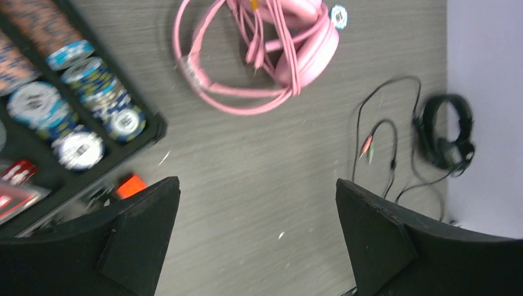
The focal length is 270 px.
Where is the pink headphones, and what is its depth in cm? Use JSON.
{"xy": [302, 15], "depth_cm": 32.8}
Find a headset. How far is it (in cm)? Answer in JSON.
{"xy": [449, 154], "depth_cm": 57.5}
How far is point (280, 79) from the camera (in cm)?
37.4
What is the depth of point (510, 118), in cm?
57.5
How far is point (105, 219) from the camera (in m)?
0.085
